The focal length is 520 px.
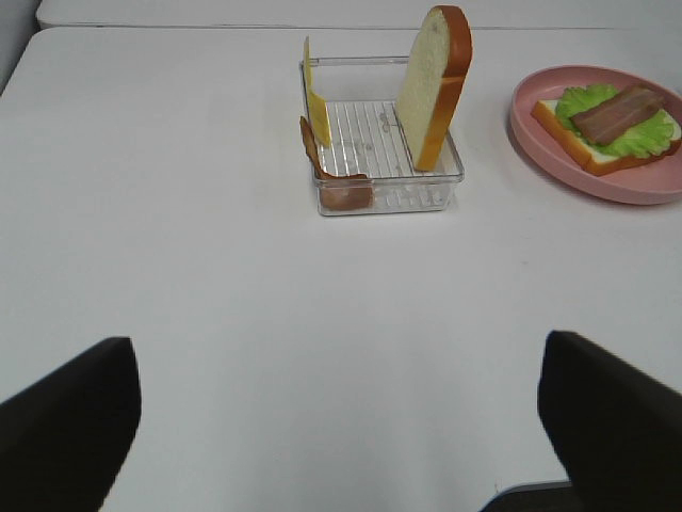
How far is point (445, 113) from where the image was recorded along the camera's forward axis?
18.72 inches

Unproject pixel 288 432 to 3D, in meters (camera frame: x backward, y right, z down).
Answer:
(-0.352, -0.034, 0.133)

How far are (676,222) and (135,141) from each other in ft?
1.740

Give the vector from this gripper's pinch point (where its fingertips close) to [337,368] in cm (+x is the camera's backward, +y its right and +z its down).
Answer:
(-26.4, -0.1, 6.7)

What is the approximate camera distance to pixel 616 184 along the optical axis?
49.1 cm

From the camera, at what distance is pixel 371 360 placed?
0.391 m

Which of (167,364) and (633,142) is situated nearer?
(167,364)

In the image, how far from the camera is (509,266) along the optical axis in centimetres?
45.7

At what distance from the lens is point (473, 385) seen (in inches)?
15.06

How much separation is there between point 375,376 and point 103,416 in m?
0.296

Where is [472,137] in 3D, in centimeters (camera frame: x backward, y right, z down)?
(-57.0, 14.4, -10.3)

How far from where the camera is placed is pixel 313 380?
0.378 m

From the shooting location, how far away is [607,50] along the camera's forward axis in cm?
70.2

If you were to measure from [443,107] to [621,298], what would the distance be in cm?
22.0

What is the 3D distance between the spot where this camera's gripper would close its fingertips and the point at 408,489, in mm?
254

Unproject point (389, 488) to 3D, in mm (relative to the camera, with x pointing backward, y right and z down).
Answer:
(-334, 32, 161)

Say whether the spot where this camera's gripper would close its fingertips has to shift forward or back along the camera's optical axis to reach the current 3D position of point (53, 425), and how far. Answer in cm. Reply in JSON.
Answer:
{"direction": "back", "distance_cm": 3.4}

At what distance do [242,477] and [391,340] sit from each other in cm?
14.1

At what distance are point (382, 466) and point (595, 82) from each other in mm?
506

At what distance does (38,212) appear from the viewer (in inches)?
18.27

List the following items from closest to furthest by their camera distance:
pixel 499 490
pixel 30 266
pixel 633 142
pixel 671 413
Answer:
pixel 671 413 → pixel 499 490 → pixel 30 266 → pixel 633 142

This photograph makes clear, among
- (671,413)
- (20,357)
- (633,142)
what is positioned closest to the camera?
(671,413)

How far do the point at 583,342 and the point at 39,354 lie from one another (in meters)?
0.382

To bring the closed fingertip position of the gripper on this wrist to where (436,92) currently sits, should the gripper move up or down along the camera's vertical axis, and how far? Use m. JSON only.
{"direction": "up", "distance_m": 0.156}

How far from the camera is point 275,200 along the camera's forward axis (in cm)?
49.2

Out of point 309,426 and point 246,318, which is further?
point 246,318

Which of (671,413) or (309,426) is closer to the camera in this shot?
(671,413)
